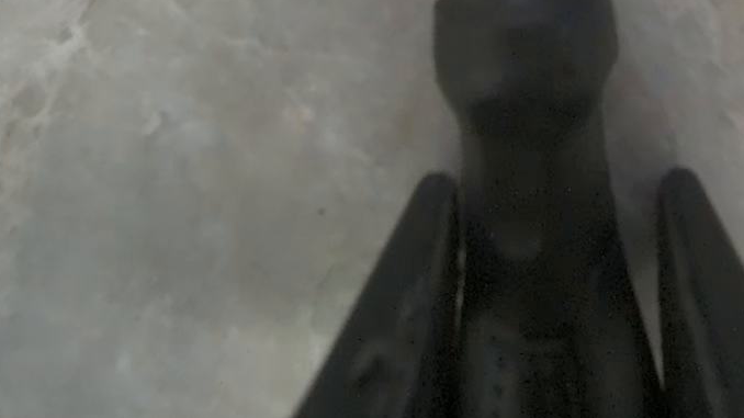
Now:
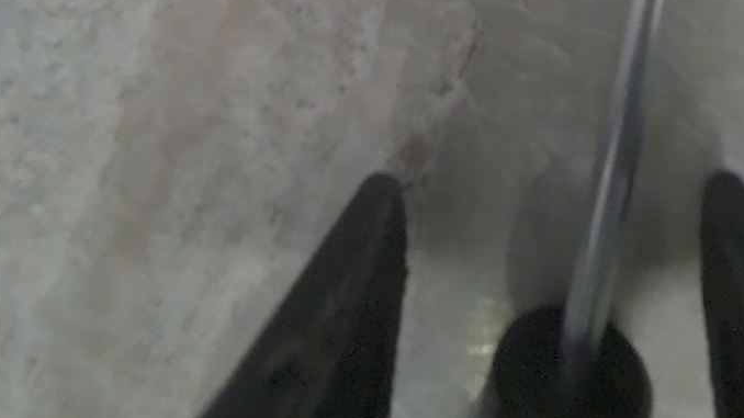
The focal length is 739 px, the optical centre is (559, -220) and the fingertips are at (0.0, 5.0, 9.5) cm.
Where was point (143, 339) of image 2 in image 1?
out of view
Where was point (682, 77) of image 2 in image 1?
[292, 46]
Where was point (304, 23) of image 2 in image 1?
out of view
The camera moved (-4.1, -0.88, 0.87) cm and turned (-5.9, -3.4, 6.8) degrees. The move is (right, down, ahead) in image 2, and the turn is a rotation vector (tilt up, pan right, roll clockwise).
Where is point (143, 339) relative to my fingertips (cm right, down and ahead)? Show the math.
Same point in image 1: out of view, so can't triangulate
Estimated depth ≈ 10.8 cm
Right of the camera ≈ -6.1 cm
Down from the camera ≈ 7.7 cm
Offset = (right, down, depth) − fingertips = (-6.1, 7.7, 10.8) − (0.0, 5.0, 9.5) = (-6.1, 2.7, 1.3) cm
If I closed now, would that point be between the fingertips? no
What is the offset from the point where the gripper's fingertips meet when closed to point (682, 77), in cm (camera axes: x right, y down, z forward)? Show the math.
Same point in image 1: (292, 46)
Lens distortion: small
With the camera's turn undone = (292, 46) rotated by (5.9, 3.4, -6.8) degrees = (375, -16)
Disparity in x = 375 − 682 = -307 px
Pixels from centre = 375 − 559 = -184 px
Depth = (focal length × move right − pixels from centre × move ahead) ÷ disparity = (739 × (-4.1) − (-184) × 0.87) ÷ (-307) = (-3029.9 − (-160.08)) ÷ (-307) = -2869.82 ÷ (-307) = 9.3 cm
Right of the camera ≈ 1.6 cm
Down from the camera ≈ 3.5 cm
Offset = (right, down, depth) − fingertips = (1.6, 3.5, 9.3) − (0.0, 5.0, 9.5) = (1.6, -1.5, -0.2) cm
If I closed now, would that point be between the fingertips? maybe
